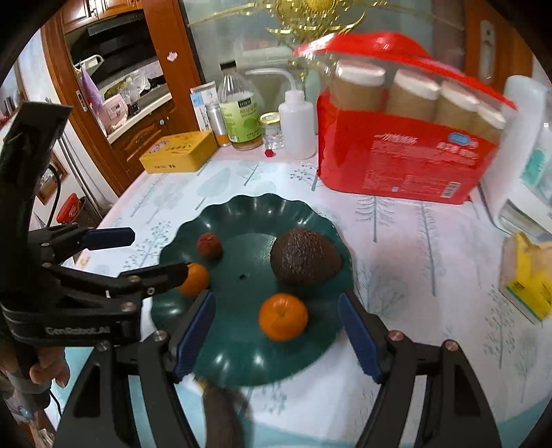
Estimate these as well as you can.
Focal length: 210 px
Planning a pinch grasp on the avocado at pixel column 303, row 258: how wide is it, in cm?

Somewhere near 7.0 centimeters.

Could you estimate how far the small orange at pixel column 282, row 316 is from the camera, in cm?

Maybe 18.0 centimeters.

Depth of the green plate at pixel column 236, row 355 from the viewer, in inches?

It's about 7.5 inches away.

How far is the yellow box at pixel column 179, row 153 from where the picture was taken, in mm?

It's 381 millimeters away.

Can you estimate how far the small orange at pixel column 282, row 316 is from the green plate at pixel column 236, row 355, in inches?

~2.7 inches

